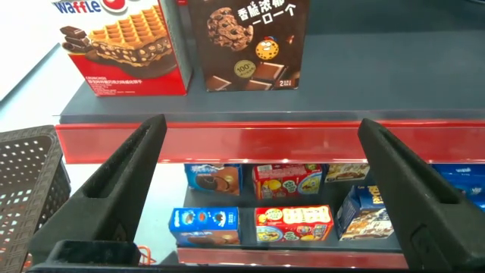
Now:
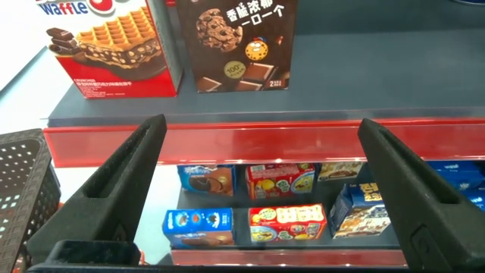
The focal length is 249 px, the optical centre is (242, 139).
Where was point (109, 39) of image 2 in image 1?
[121, 37]
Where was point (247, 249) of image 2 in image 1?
[251, 248]
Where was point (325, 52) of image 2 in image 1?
[336, 52]
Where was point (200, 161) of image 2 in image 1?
[207, 159]
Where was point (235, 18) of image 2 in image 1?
[246, 17]
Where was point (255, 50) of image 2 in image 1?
[266, 49]
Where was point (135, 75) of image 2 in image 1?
[145, 73]
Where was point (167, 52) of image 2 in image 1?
[177, 51]
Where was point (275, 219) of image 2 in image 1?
[281, 219]
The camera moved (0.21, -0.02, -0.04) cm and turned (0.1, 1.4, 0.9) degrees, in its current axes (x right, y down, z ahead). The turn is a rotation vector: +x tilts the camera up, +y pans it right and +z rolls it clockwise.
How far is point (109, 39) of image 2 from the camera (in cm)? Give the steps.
Same point in image 1: (121, 37)
Lens distortion: small
With the camera's turn undone = (121, 37) rotated by (-0.1, -1.4, -0.9) degrees = (112, 38)
Parallax in x = 112 - 109 = 3 px, too small to triangulate
Depth by eye ~ 18.1 cm
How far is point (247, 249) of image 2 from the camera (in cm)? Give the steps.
Same point in image 1: (251, 248)
Lens distortion: small
With the camera's turn undone = (251, 248) rotated by (-0.1, -1.4, -0.9) degrees = (247, 248)
Parallax in y = 248 - 249 = -1 px, too small to triangulate
Depth by eye ~ 48.4 cm
